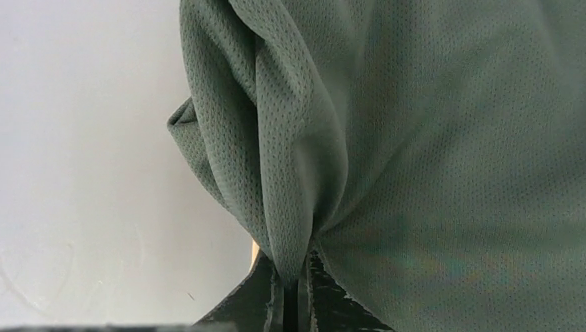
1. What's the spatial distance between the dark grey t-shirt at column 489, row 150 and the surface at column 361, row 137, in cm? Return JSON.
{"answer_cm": 5.2}
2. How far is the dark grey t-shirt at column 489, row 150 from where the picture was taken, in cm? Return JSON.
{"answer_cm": 16.3}
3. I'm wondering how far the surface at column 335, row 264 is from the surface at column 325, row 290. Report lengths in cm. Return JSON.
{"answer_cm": 6.2}
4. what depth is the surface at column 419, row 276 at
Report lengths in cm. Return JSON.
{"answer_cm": 15.8}
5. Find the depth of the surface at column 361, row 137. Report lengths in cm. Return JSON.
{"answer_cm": 15.1}
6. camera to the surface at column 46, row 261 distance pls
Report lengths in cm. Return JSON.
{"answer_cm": 26.5}
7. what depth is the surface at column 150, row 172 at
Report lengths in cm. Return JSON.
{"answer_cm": 31.2}
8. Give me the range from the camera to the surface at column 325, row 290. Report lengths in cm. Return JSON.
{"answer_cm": 9.3}
